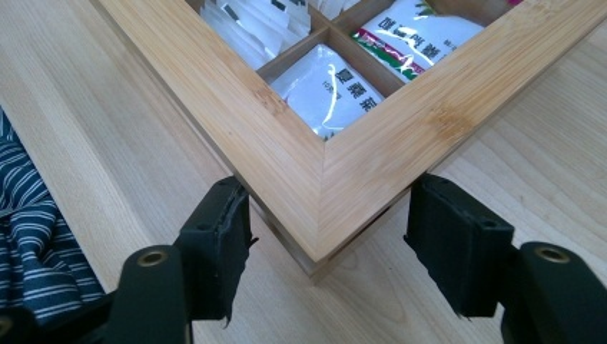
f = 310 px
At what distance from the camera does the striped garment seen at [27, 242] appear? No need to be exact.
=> Its depth is about 18 cm.
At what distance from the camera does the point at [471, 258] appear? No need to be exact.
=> Its depth is about 7 cm.
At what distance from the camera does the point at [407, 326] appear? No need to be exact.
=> Its depth is about 16 cm.
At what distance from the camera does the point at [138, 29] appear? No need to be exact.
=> Its depth is about 10 cm.
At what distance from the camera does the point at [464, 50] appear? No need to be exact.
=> Its depth is about 10 cm.
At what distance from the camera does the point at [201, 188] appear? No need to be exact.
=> Its depth is about 20 cm.
